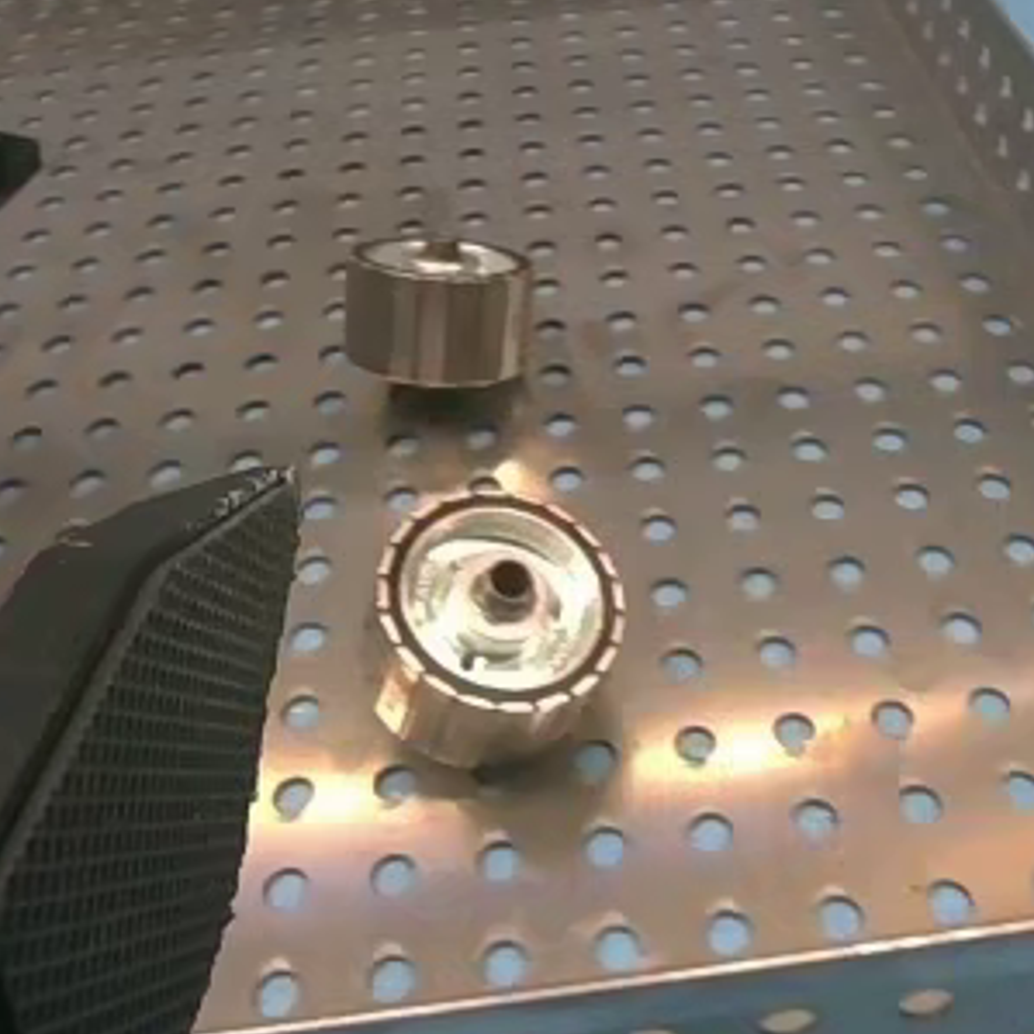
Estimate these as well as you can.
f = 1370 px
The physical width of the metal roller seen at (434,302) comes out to 0.033 m.
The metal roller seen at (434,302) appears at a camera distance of 0.245 m.
